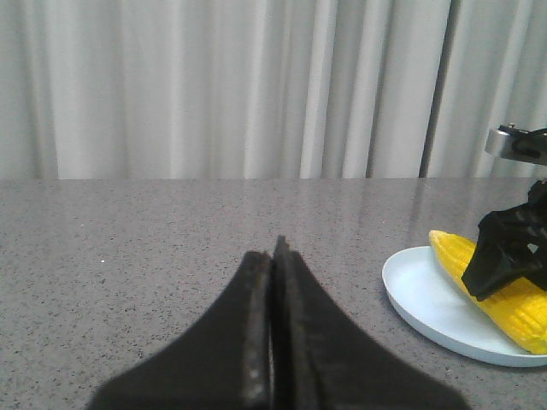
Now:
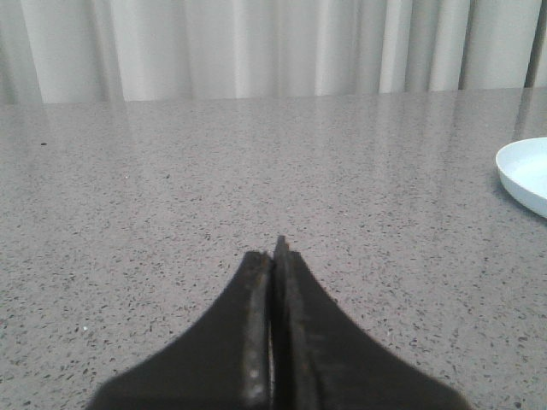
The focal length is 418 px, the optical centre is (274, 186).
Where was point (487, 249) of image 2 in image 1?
hidden
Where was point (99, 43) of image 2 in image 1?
[36, 125]
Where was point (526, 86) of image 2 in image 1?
[420, 176]
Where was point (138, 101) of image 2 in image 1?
[73, 179]
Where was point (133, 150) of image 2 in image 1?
[69, 247]
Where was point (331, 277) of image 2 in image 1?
hidden
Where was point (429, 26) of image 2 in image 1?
[342, 125]
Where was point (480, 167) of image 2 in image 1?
[373, 271]
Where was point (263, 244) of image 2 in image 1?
hidden
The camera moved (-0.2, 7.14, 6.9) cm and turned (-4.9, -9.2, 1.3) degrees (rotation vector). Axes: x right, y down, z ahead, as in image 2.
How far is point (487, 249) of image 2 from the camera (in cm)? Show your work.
Match in image 1: hidden, so can't triangulate
Depth by eye ≈ 27.1 cm
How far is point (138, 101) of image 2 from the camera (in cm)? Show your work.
Match in image 1: (73, 179)
Lens distortion: small
With the camera's turn undone = (73, 179) rotated by (4.9, 9.2, -1.3) degrees = (149, 148)
Disparity in y = 148 - 101 = 47 px
Pixels from centre = 148 - 186 = -38 px
Depth = (focal length * move down - pixels from centre * move ahead) / disparity = (418 * 7.14 - (-38) * 6.9) / 47 = (2984.52 - (-262.2)) / 47 = 3246.72 / 47 = 69.1 cm
